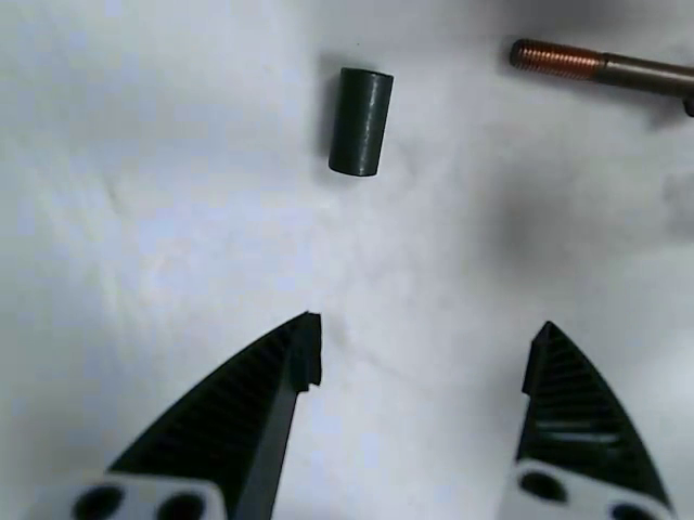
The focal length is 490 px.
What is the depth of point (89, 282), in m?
0.213
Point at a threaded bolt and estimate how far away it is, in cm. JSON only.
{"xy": [596, 67], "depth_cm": 16.3}
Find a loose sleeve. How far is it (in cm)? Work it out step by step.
Position in the image: (361, 121)
Opposite edges: (350, 175), (368, 69)
Span in the image = √((368 − 350)² + (175 − 69)²) = 108 px
Actual span ≈ 3.4 cm
Distance from the camera = focal length × actual span ÷ span in the image = 490 × 3.4 ÷ 108 = 15.4 cm
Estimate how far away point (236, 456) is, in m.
0.083
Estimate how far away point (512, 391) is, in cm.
22.6
